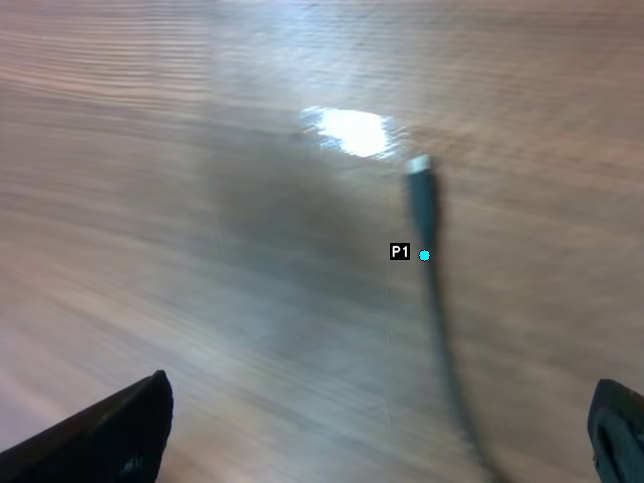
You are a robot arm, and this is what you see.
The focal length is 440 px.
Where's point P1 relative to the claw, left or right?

right

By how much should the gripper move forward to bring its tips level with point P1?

4.3 inches

